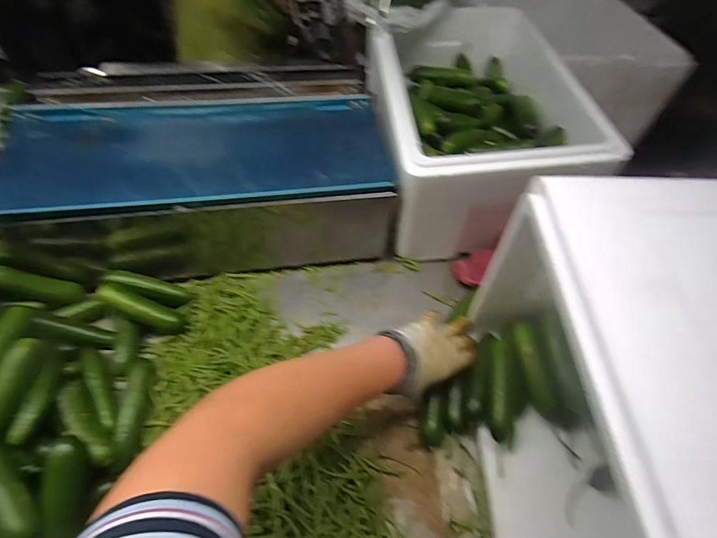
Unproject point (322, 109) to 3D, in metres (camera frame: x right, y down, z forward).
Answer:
(-0.055, -0.242, 0.598)

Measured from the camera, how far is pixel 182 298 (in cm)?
54.4

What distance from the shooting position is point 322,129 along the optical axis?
0.56m

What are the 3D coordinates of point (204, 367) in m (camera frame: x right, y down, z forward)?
(-0.194, 0.124, 0.484)

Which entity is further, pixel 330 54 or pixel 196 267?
pixel 330 54

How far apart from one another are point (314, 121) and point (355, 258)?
0.22 meters

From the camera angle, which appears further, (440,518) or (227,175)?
(227,175)

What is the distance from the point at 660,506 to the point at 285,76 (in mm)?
664

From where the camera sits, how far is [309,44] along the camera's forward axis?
107.3 centimetres

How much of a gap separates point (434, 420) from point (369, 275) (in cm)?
24.4

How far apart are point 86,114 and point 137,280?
232 mm

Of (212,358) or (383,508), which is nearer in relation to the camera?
(383,508)

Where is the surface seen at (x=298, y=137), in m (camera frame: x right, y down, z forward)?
(-0.083, -0.182, 0.547)

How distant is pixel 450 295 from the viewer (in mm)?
611

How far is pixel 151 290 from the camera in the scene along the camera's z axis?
0.53 m

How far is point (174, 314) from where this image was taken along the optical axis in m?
0.52

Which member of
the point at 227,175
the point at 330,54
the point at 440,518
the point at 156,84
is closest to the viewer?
the point at 440,518

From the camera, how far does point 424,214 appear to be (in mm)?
548

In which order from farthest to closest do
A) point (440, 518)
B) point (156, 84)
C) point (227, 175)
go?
point (156, 84), point (227, 175), point (440, 518)

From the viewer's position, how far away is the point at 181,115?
21.81 inches

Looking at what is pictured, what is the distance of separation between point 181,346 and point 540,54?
708mm

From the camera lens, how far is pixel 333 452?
0.45 metres

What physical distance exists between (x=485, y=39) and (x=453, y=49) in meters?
0.06
